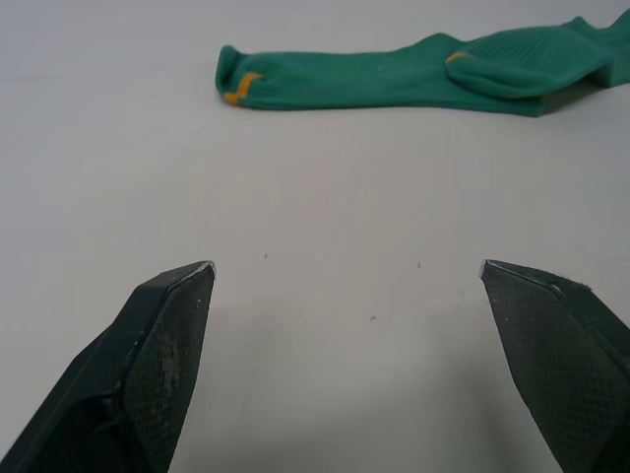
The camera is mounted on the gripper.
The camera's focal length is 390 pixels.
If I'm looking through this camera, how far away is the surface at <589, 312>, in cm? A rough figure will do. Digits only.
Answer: 7
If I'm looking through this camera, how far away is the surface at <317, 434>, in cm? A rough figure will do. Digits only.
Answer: 10
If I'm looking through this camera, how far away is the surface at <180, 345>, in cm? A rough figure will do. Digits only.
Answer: 8
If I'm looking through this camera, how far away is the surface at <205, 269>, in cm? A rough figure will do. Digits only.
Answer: 9
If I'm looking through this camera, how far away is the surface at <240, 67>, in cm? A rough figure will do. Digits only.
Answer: 24
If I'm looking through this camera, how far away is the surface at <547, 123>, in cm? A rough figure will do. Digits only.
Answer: 23
